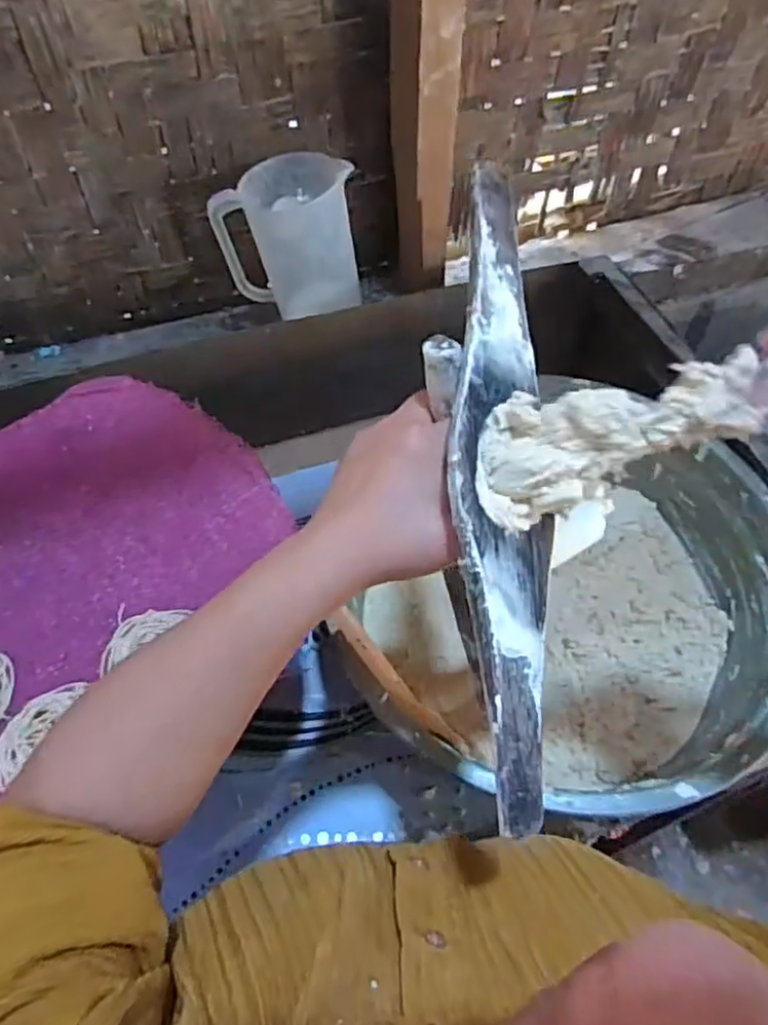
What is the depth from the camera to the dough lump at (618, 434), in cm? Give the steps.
Edge pixels: (476, 470), (767, 410)
Real span across the line of sight ≈ 12.8 cm
Apparent span = √((767 − 476)² + (470 − 410)²) = 297 px
Focal length ≈ 680 px
Distance from the camera = focal length × real span ÷ apparent span = 680 × 12.8 ÷ 297 = 29.3 cm
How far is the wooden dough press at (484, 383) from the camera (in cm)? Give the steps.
Edge pixels: (514, 207), (497, 810)
Real span across the line of sight ≈ 27.0 cm
Apparent span = √((514 − 497)² + (810 − 207)²) = 603 px
Distance from the camera = focal length × real span ÷ apparent span = 680 × 27.0 ÷ 603 = 30.4 cm
